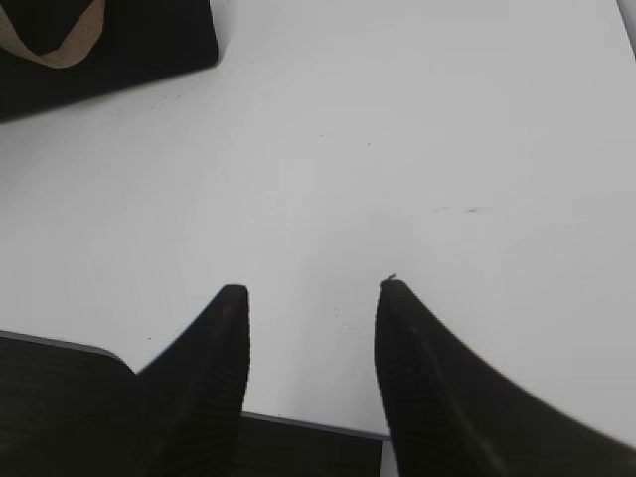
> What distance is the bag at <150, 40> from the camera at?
approximately 42.8cm
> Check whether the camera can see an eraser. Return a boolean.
false
